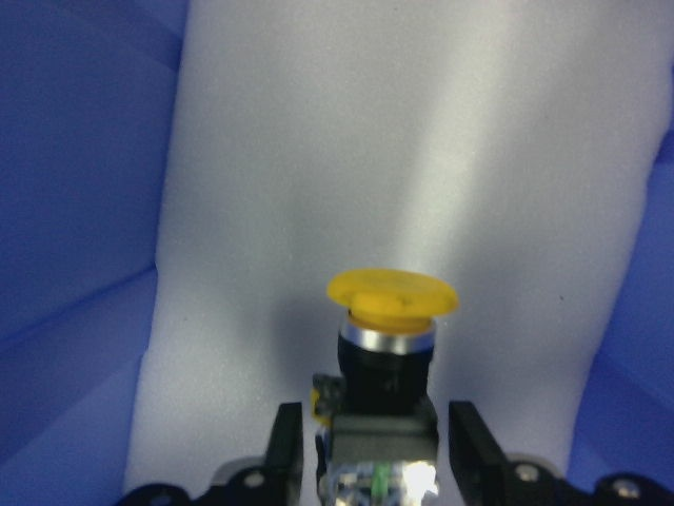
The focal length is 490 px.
Determine how far the end effector tips are from the yellow button.
0.045 metres
